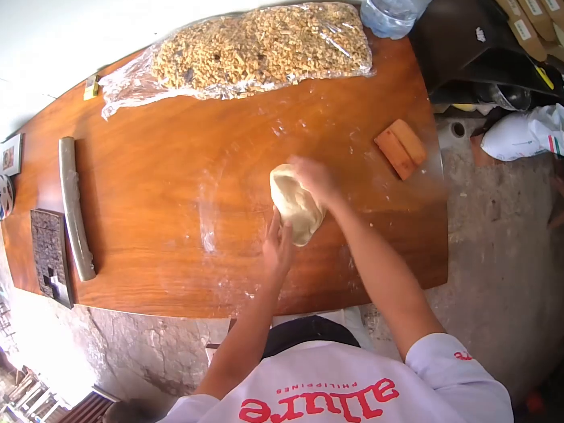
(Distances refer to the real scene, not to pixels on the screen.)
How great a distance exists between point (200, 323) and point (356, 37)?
5.911 ft

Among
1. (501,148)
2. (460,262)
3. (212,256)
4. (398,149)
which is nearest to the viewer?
(398,149)

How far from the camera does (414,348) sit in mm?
260

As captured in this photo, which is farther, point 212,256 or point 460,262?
point 460,262

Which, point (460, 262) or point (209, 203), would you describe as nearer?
point (209, 203)

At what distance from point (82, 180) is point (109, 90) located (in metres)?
0.34

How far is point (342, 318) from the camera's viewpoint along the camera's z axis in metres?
0.60

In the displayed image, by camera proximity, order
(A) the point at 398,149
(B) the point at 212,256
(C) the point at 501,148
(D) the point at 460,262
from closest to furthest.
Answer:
(A) the point at 398,149 < (B) the point at 212,256 < (C) the point at 501,148 < (D) the point at 460,262

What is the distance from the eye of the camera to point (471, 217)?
1349 mm

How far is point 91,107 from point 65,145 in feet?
0.56

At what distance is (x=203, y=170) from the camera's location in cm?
63.1

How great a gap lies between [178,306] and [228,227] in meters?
0.32

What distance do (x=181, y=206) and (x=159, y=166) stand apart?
139 millimetres

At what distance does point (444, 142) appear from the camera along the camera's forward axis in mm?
1184

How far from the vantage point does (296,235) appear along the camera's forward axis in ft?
1.88

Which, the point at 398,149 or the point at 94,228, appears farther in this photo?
the point at 94,228

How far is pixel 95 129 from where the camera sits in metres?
0.65

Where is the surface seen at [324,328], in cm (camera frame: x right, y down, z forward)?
(10.0, 27.3, 52.3)

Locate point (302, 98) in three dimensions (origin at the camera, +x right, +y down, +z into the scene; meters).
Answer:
(0.055, -0.296, 0.604)

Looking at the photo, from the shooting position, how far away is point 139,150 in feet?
2.14

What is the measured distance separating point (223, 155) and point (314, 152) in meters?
0.24

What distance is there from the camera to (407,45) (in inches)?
21.78

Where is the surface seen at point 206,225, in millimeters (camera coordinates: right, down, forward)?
(-203, 38, 649)
